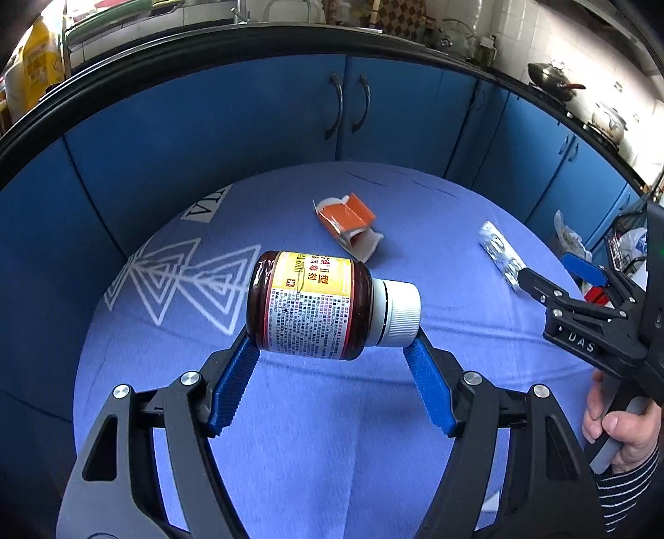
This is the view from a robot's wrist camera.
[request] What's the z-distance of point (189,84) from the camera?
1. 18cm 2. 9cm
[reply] 1
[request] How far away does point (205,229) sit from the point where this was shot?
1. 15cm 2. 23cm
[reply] 2
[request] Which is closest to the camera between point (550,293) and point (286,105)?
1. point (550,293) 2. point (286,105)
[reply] 1
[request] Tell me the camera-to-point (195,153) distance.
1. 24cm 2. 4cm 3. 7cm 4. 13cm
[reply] 1
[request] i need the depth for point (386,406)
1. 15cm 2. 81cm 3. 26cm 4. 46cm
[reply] 1
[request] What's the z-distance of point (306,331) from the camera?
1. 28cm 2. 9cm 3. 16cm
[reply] 2
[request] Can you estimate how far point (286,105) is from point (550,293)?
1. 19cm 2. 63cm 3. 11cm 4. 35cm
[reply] 4
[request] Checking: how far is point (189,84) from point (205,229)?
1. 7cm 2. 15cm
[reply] 2
